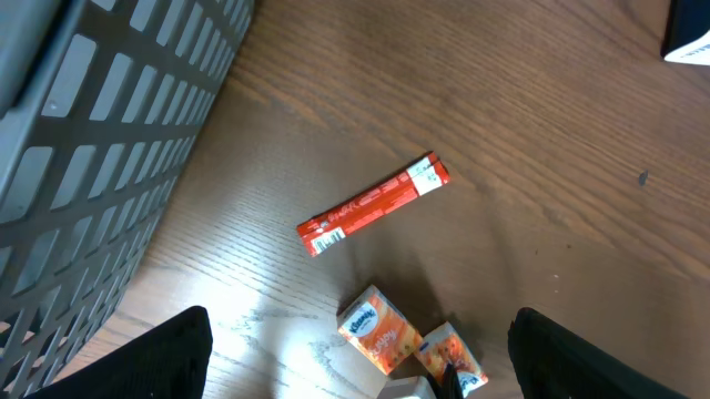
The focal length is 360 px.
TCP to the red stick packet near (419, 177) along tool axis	0.260 m
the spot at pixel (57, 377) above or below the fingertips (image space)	below
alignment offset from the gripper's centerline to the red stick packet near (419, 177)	right by 0.062 m and down by 0.066 m
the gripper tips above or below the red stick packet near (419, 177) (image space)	below
